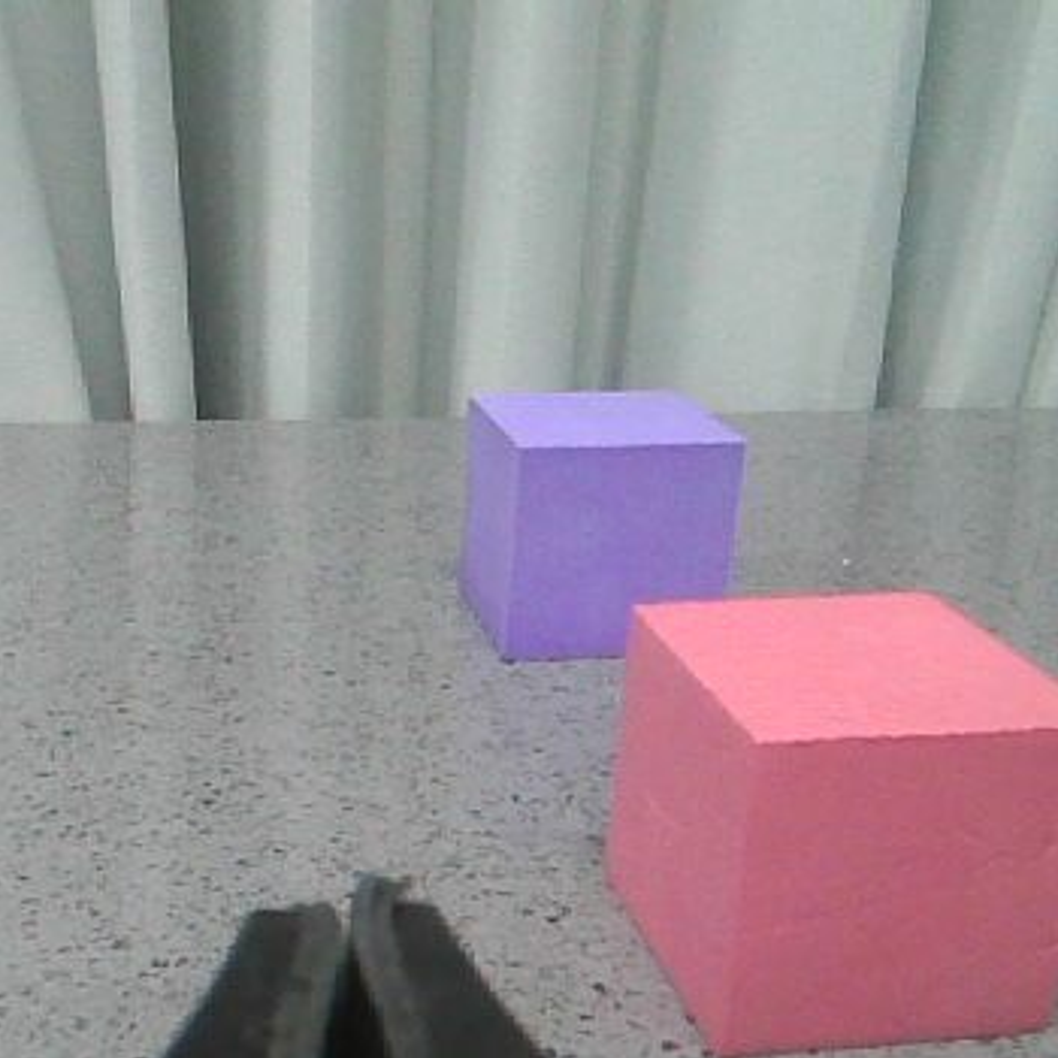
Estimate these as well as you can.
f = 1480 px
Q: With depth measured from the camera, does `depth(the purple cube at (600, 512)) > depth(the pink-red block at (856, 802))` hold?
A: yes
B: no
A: A: yes
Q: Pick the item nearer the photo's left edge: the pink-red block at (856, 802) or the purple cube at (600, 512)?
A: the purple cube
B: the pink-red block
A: A: the purple cube
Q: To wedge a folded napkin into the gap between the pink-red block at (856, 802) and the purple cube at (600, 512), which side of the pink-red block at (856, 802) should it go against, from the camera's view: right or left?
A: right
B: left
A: B: left
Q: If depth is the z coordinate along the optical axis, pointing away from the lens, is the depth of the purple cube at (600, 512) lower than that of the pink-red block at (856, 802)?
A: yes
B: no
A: B: no
